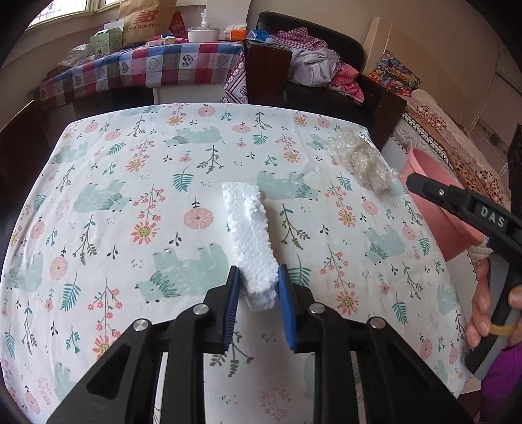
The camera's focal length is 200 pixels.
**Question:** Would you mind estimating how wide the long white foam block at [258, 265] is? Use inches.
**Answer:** My estimate is 1.0 inches.

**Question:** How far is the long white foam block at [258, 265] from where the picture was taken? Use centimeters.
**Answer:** It's about 12.5 centimeters away.

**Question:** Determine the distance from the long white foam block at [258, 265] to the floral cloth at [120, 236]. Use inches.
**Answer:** Just about 4.3 inches.

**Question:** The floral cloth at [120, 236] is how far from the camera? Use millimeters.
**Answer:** The floral cloth at [120, 236] sits about 129 millimeters away.

